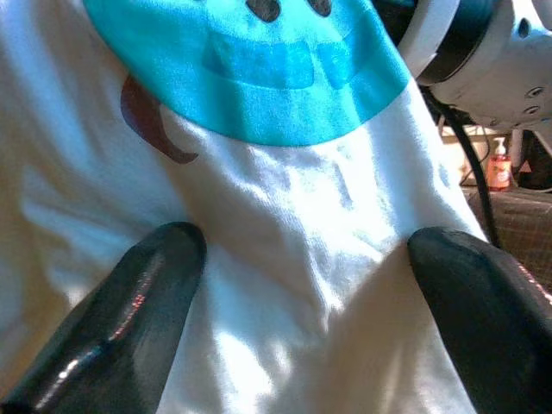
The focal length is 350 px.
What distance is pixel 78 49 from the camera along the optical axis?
0.079 m

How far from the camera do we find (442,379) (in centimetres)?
9.7

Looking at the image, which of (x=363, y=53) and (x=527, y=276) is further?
(x=363, y=53)

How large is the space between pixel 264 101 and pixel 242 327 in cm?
6.0

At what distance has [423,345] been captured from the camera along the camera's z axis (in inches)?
3.84

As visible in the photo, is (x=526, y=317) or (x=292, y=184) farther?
(x=292, y=184)

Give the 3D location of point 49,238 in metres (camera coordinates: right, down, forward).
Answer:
(-0.059, 0.007, 0.089)

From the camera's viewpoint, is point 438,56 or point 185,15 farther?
point 438,56

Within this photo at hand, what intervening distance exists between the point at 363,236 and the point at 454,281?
0.027 m

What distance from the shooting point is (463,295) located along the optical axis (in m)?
0.074

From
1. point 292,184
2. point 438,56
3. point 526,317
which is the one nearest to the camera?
point 526,317

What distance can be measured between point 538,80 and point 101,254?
164mm

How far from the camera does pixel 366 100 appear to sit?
0.095 m

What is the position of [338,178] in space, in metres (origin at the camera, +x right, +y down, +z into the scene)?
(0.016, -0.009, 0.094)

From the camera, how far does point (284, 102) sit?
0.279 feet

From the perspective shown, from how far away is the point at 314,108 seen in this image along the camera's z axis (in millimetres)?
88

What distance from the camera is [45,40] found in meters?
0.079

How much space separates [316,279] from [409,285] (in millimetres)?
26

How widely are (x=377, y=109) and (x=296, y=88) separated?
25mm

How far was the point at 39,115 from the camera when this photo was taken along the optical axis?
0.082m

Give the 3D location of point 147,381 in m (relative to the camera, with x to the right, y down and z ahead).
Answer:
(-0.024, 0.032, 0.065)

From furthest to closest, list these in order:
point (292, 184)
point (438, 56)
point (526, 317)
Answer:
point (438, 56) → point (292, 184) → point (526, 317)

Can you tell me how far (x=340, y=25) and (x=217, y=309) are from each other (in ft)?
0.268
